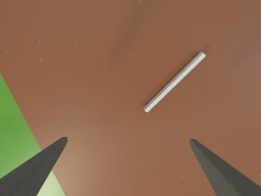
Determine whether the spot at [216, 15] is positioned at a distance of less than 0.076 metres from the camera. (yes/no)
No
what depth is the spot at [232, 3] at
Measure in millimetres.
That's 119 millimetres.
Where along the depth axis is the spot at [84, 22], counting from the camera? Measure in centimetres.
Roughly 12.4 centimetres from the viewpoint.
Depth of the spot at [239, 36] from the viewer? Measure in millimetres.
Maybe 126 millimetres.
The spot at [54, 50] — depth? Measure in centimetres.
Somewhere near 13.1 centimetres.
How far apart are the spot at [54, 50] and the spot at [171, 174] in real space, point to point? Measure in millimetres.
I get 167 millimetres.
